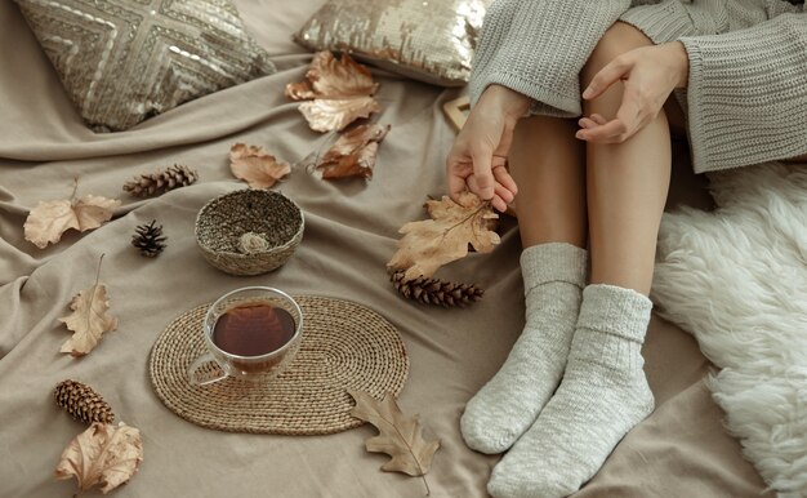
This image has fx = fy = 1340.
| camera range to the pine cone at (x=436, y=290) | 1.57m |
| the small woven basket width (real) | 0.13m |
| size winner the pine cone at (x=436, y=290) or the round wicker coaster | the round wicker coaster |
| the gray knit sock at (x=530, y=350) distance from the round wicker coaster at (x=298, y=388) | 0.26m |
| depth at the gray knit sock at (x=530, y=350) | 1.48m |
